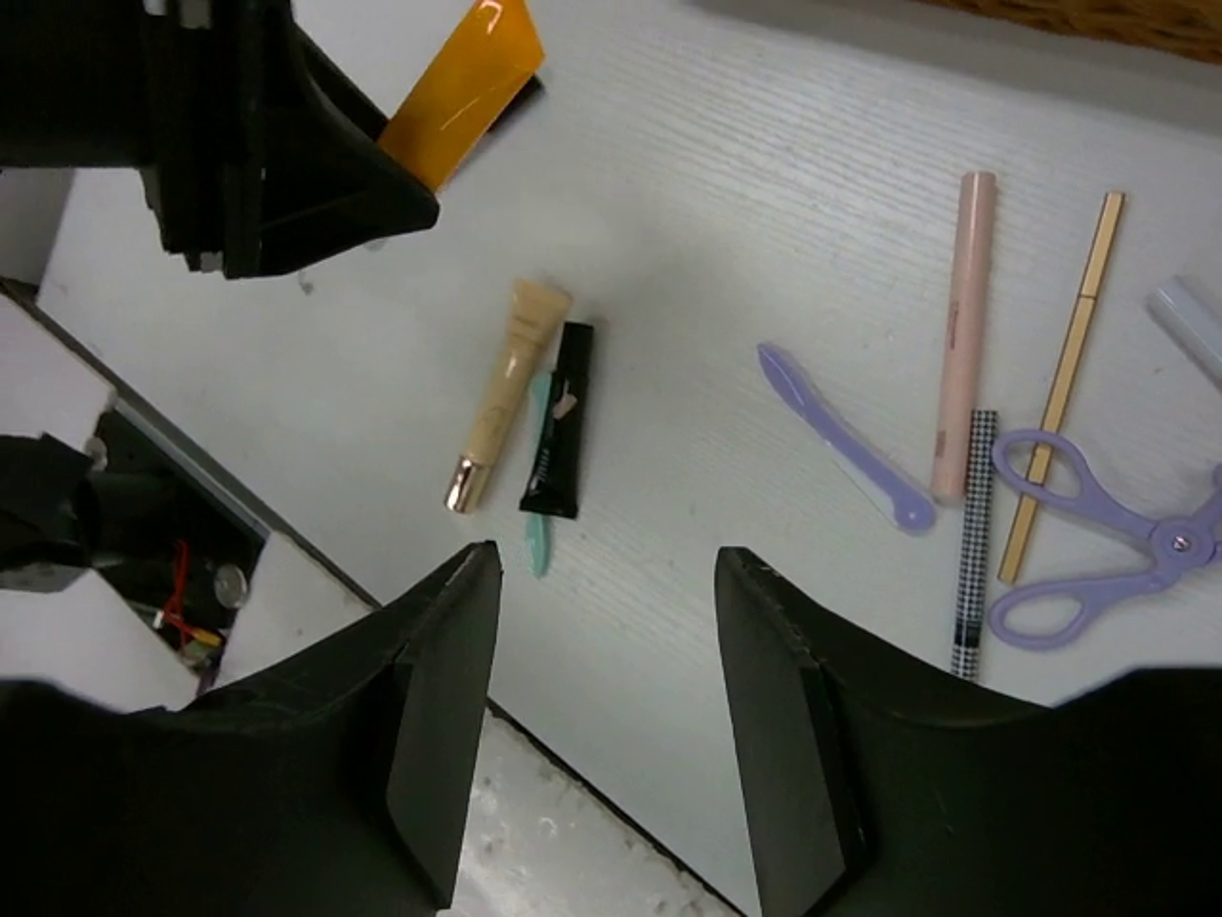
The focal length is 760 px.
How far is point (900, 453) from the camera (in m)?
0.315
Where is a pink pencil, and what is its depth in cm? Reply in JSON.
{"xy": [978, 199], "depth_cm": 29.5}
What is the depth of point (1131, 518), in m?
0.270
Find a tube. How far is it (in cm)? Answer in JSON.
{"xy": [541, 306], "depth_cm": 38.5}
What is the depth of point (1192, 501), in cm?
27.0
